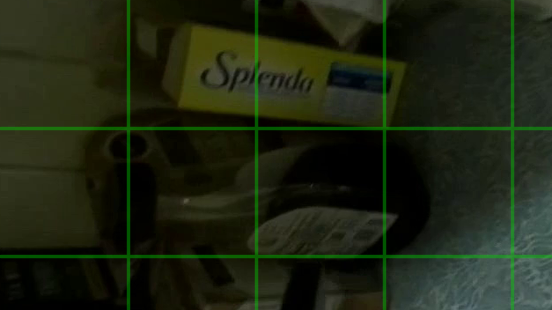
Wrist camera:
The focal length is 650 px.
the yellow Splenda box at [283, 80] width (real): 4.6cm
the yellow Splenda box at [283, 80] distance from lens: 38.4cm
